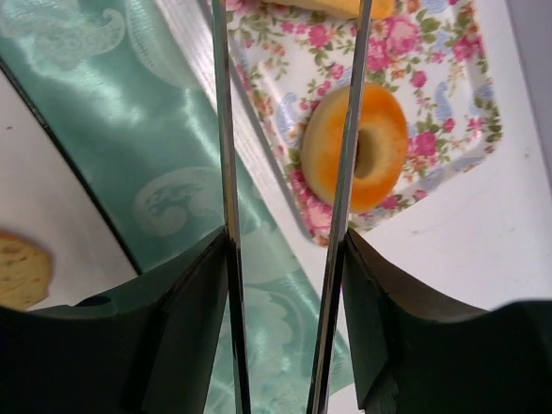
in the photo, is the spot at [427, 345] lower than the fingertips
yes
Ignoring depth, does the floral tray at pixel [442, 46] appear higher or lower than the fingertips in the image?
higher
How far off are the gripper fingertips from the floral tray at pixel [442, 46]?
around 26.0 cm
